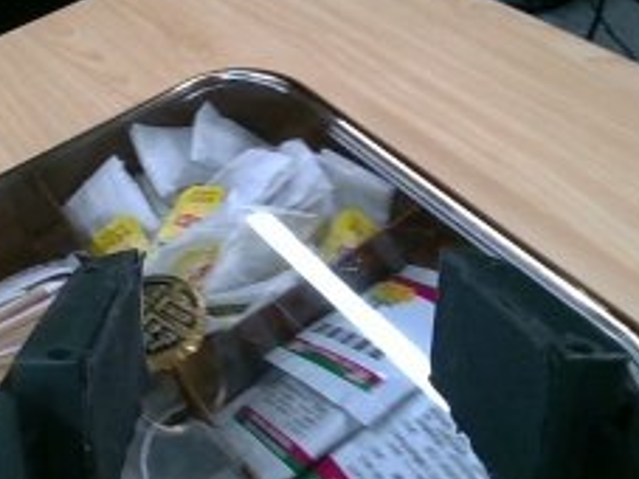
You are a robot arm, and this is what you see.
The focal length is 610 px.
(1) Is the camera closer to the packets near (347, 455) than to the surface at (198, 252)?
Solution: yes
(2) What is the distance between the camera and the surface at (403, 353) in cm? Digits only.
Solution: 21.4
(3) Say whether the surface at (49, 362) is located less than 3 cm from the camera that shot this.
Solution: no
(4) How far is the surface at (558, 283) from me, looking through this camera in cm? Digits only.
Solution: 22.1
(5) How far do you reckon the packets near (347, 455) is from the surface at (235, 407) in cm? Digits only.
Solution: 5.0
